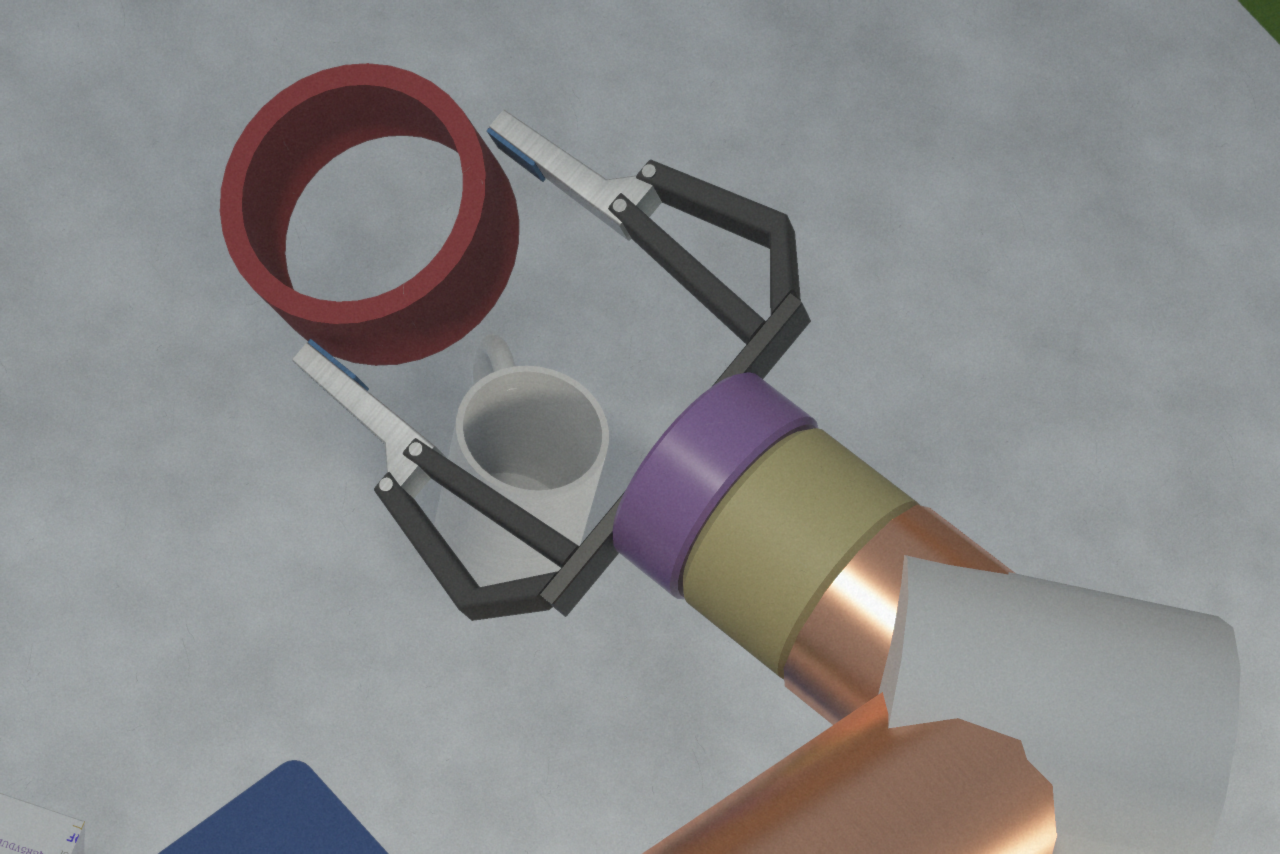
Q1. What's the z-distance of the point at [534, 512] from the camera?
A1. 132 cm

Q2. Depth of the mug near [523, 451] from the viewer?
A2. 140 cm

Q3. Depth to the point at [1256, 1], please.
A3. 271 cm

Q4. Depth to the point at [1263, 619], please.
A4. 144 cm

Q5. How far is it from the point at [1256, 1] over to the mug near [523, 451]?
A5. 148 cm

Q6. What distance is there between the point at [534, 512] and the point at [509, 549]?
A6. 3 cm

Q7. The point at [315, 516] is how far from the point at [543, 430]?
A7. 11 cm

